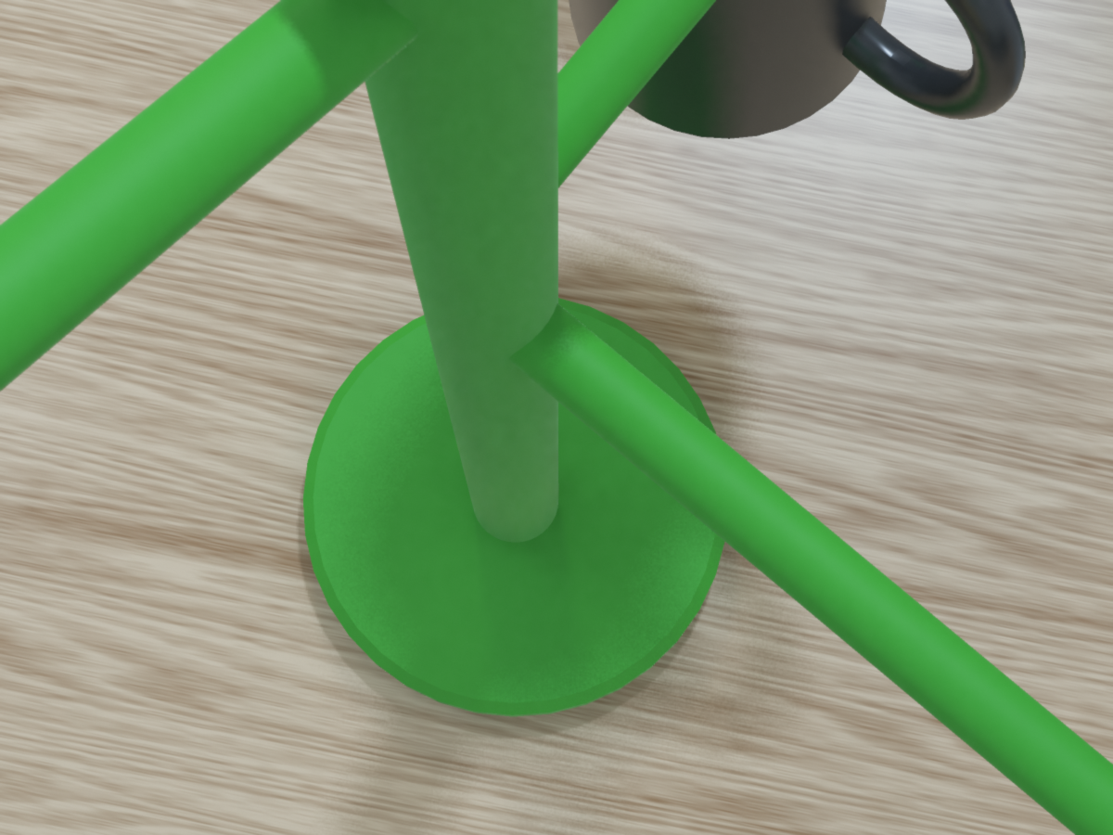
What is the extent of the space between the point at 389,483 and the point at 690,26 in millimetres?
305

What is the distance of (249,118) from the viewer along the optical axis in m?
0.224

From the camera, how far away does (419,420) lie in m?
0.647

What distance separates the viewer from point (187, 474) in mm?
658

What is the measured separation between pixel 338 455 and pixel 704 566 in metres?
0.101

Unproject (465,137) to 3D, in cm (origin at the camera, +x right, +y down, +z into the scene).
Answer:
(-1.0, -3.2, 27.5)

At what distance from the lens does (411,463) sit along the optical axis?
64.5 cm

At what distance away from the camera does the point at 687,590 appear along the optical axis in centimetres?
63.9

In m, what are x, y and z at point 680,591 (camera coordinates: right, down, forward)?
(0.033, 0.046, 0.639)

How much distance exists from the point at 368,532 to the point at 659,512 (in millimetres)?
77

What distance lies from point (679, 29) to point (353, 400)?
0.308m

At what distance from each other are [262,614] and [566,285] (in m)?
0.122

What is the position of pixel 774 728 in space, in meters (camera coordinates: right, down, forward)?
(0.058, 0.083, 0.646)

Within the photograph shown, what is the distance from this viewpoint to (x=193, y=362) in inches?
26.13

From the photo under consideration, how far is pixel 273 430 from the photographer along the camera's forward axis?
66.0 cm

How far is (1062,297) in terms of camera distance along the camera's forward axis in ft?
2.187

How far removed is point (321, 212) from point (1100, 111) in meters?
0.218

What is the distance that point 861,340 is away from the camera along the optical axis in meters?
0.665
